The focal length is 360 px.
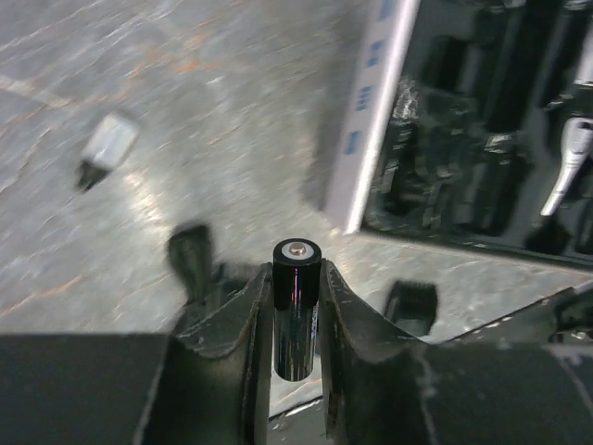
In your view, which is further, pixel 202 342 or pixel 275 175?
pixel 275 175

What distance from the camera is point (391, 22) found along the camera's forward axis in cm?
21.4

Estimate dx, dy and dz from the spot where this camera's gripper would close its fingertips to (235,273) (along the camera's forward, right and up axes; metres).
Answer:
(0.135, -0.050, -0.021)

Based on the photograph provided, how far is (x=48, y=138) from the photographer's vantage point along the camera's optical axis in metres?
0.234

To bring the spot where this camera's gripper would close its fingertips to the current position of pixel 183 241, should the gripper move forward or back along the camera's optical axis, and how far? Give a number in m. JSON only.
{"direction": "forward", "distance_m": 0.103}

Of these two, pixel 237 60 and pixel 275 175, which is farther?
pixel 275 175

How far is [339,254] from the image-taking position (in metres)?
0.303

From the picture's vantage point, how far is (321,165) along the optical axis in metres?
0.280

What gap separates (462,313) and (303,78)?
0.261 metres

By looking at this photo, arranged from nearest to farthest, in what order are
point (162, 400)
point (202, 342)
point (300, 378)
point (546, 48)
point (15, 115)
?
point (162, 400) < point (202, 342) < point (300, 378) < point (15, 115) < point (546, 48)

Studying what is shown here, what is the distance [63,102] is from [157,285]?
0.139 metres

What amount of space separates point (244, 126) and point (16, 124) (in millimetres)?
144

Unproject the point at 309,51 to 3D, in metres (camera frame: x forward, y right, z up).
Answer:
(0.258, 0.006, 0.123)

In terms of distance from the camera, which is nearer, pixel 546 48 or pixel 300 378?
pixel 300 378

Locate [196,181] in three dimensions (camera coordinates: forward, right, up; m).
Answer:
(0.262, -0.076, 0.031)

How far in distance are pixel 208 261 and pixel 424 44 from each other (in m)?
0.222

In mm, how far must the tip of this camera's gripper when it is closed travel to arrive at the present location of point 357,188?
97

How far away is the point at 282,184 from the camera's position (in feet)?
0.910

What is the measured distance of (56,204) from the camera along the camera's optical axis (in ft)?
0.804

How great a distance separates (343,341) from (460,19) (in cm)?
27.5

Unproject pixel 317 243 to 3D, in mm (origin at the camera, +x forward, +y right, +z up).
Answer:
(296, 13, -16)

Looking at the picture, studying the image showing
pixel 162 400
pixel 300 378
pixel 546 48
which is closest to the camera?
pixel 162 400

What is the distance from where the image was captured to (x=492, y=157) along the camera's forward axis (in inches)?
10.12

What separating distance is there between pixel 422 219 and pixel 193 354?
9.13 inches

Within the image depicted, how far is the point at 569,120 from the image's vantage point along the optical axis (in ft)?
0.875

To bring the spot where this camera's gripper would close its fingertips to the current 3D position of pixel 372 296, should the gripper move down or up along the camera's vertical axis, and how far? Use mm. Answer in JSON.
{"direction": "down", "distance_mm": 45}

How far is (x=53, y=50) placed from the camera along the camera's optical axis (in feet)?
0.733
